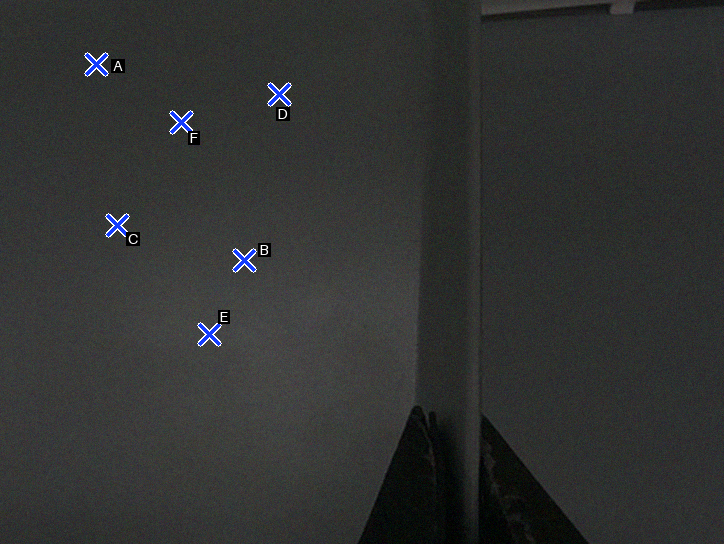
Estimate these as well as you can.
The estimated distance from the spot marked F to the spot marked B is 3 centimetres.
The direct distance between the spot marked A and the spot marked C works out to 4 centimetres.
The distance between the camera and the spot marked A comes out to 14 centimetres.
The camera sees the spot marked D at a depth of 13 centimetres.
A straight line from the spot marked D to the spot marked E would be 5 centimetres long.
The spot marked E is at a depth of 11 centimetres.
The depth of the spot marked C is 12 centimetres.
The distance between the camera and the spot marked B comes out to 11 centimetres.
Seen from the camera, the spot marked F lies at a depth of 13 centimetres.
